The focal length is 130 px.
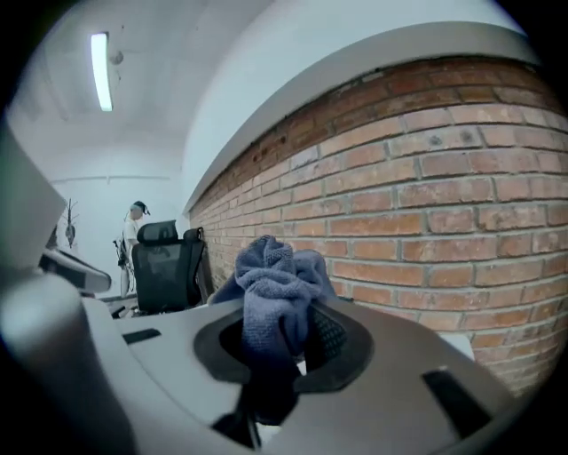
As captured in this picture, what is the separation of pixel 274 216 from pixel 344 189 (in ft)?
0.95

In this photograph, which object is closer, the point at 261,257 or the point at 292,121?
the point at 261,257

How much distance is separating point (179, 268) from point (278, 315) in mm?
1040

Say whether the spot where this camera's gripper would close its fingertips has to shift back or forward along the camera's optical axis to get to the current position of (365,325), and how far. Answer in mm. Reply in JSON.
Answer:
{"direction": "back", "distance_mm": 54}

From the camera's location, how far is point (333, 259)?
14.57 inches

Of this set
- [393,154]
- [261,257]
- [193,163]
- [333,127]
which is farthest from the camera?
[193,163]

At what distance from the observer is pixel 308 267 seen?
0.322ft

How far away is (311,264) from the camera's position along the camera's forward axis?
0.330 ft

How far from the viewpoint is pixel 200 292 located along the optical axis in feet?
3.78

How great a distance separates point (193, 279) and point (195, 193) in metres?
0.86

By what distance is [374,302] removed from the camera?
288 millimetres

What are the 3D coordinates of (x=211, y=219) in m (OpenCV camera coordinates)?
(-0.694, -0.074, 1.142)

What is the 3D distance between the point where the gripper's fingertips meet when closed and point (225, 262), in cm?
98.6

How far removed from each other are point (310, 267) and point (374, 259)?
0.28m

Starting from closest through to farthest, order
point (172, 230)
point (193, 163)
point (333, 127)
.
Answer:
point (333, 127) < point (172, 230) < point (193, 163)

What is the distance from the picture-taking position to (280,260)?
9.4 centimetres

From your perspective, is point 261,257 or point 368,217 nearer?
point 261,257

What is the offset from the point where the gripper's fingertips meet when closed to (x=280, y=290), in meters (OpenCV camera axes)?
(0.003, -0.016, -0.032)

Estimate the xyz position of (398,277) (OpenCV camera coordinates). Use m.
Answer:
(0.262, 0.119, 0.251)

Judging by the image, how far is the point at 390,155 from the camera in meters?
0.25

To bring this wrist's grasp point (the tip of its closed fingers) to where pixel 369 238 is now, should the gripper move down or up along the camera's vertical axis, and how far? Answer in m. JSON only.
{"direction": "up", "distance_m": 0.025}

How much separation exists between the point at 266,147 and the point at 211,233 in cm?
96.9

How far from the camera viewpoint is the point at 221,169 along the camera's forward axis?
79.0 centimetres

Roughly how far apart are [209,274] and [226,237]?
0.84 metres

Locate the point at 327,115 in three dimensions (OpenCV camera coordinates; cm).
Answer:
(12.7, -35.1, 34.2)

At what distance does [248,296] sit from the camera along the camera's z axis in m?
0.07

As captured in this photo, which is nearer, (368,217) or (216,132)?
(368,217)
